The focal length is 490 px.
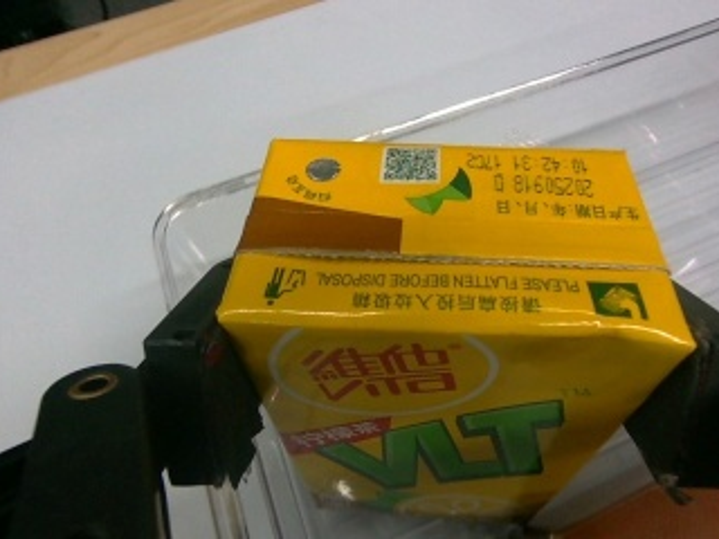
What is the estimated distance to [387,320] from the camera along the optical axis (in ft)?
0.230

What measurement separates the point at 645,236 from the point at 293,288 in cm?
5.7

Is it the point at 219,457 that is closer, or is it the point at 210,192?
the point at 219,457

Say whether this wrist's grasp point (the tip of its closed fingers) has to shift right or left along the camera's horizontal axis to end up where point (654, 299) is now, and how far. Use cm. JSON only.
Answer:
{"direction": "right", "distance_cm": 2.8}

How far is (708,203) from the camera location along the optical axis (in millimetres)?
203

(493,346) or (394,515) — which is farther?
(394,515)

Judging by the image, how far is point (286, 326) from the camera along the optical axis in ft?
0.237

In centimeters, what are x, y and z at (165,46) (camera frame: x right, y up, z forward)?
(-12.3, 14.2, 31.6)

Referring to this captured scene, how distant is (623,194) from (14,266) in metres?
0.244

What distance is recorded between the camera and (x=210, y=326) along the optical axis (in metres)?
0.073

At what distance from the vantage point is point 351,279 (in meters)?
0.074

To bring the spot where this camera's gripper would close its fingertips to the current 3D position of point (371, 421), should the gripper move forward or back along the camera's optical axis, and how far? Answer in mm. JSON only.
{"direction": "back", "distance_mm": 21}

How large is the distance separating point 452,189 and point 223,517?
13.9 cm

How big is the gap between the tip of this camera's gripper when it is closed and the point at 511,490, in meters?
0.055

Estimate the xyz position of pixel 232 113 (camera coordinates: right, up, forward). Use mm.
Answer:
(-65, 81, 256)

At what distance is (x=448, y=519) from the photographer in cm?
15.8

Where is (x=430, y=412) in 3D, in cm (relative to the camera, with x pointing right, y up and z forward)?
(1.3, -2.6, 8.7)

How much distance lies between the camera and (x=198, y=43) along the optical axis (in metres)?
0.285

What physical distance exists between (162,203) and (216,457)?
18.2cm

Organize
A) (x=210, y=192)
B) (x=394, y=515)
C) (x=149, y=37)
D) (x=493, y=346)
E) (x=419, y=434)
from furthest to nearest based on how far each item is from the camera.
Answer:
(x=149, y=37), (x=210, y=192), (x=394, y=515), (x=419, y=434), (x=493, y=346)

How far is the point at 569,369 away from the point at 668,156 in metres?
0.193

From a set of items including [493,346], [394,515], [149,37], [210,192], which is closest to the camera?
[493,346]

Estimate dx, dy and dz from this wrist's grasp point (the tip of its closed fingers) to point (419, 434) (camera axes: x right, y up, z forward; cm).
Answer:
(-0.4, -2.4, -1.9)

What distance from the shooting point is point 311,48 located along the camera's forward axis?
0.275 metres

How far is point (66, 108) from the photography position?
26.8 cm

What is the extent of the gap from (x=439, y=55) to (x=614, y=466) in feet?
0.704

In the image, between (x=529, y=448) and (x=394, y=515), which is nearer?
(x=529, y=448)
